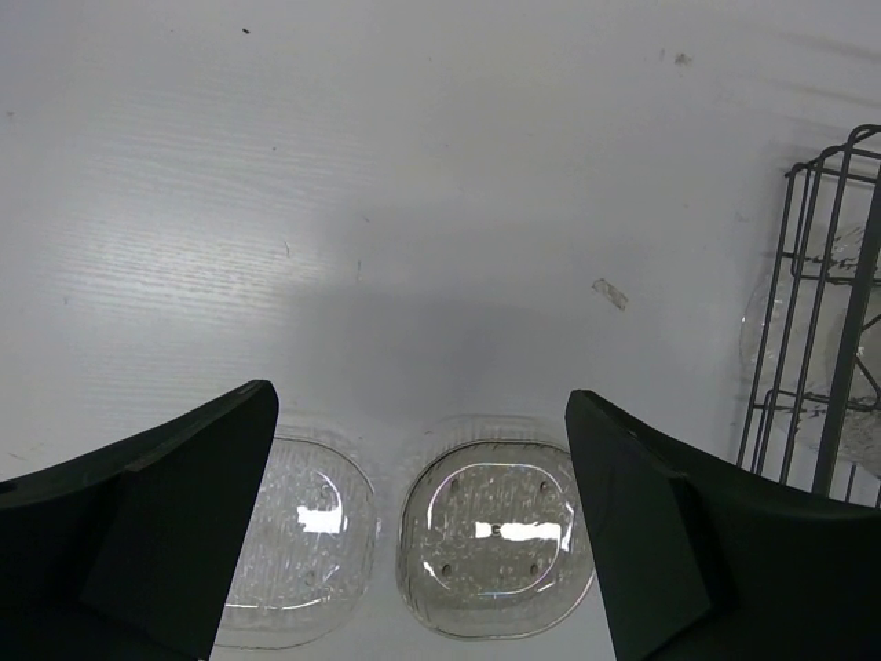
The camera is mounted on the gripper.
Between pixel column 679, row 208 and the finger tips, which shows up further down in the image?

The finger tips

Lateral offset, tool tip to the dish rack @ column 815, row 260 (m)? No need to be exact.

Right: 0.28 meters

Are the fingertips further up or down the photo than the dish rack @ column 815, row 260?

Down

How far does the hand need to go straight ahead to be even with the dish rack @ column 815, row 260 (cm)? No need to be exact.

21 centimeters

